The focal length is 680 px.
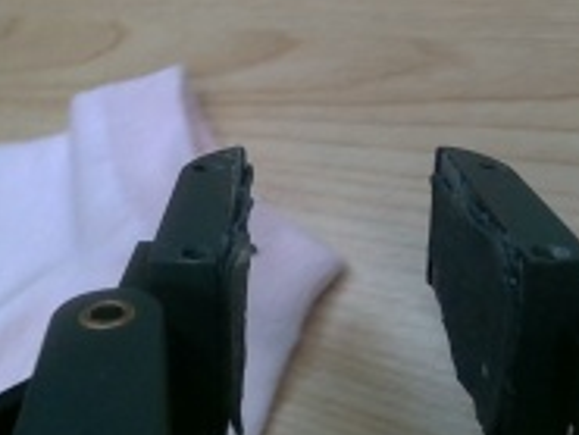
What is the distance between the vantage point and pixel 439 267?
0.317 ft

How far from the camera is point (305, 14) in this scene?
15.7 cm

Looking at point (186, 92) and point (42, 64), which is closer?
point (186, 92)

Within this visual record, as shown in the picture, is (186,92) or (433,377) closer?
(433,377)

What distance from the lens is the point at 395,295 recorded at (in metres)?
0.122

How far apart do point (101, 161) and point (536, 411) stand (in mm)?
106

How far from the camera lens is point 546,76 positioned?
5.06 inches

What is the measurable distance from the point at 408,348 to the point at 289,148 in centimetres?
4.9

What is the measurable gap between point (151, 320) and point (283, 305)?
0.061m

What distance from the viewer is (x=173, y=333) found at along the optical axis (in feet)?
0.245

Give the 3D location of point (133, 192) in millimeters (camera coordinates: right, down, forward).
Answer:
(-32, -5, 139)

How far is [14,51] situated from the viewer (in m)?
0.192

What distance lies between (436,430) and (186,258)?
59mm

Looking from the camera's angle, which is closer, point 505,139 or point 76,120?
point 505,139

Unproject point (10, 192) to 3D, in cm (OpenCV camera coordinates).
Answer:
(-6.8, -0.6, 16.4)

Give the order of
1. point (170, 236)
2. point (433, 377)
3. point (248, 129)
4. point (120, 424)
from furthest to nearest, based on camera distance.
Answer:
point (248, 129) > point (433, 377) > point (170, 236) > point (120, 424)

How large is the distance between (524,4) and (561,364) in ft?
0.288

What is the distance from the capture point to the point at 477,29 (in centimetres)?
13.9

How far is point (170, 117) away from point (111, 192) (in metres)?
0.021

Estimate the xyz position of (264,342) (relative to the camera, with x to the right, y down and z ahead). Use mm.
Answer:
(-5, 23, 127)

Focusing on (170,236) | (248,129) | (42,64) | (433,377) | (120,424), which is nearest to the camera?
(120,424)

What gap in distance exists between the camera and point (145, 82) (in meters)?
0.157

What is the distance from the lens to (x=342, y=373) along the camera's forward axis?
120 millimetres
